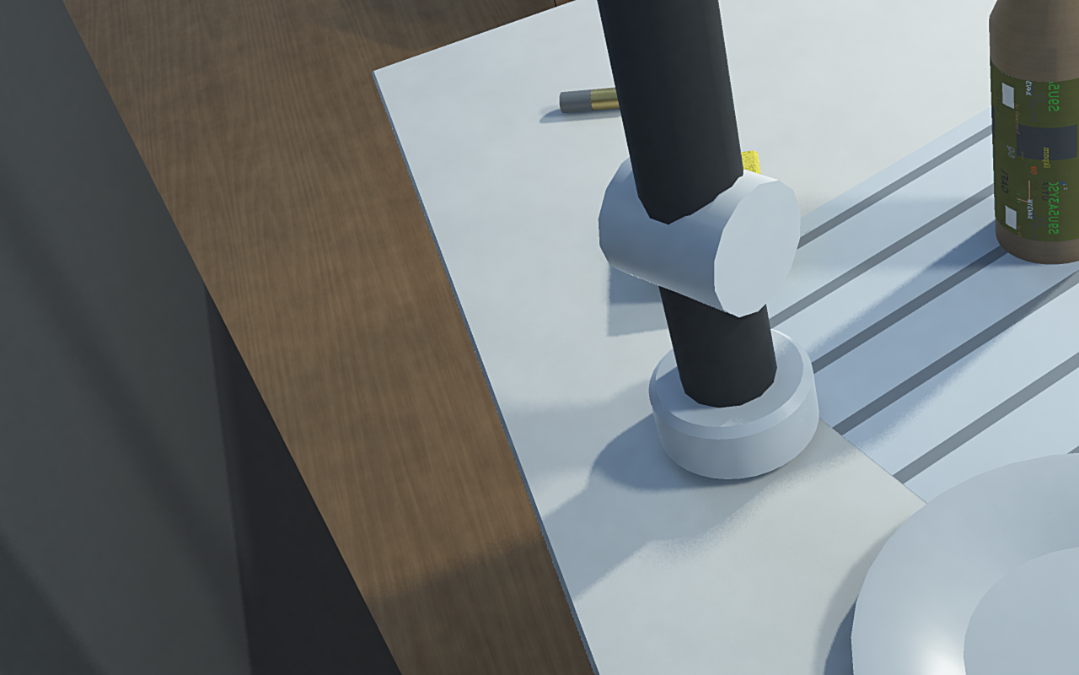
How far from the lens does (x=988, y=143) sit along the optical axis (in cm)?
80.5

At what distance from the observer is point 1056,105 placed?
654 mm

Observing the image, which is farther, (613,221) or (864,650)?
(613,221)

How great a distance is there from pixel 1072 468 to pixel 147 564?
43.4cm

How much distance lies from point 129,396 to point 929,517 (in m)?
0.430

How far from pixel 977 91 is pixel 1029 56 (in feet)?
0.687

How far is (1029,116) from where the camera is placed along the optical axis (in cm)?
66.3

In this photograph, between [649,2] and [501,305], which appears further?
[501,305]

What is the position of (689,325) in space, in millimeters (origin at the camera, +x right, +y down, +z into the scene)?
(67, -5, 616)

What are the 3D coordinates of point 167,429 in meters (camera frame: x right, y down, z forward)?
(-0.221, 0.055, 0.823)

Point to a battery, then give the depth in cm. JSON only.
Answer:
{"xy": [588, 100], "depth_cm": 92.6}

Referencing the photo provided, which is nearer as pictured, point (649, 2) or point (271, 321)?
point (649, 2)

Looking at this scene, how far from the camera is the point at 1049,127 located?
0.663 m

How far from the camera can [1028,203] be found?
69.7 cm

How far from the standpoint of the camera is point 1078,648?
1.780 feet

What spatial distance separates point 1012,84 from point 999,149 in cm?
4.5

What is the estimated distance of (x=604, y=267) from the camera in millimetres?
803

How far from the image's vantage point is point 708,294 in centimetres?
57.8
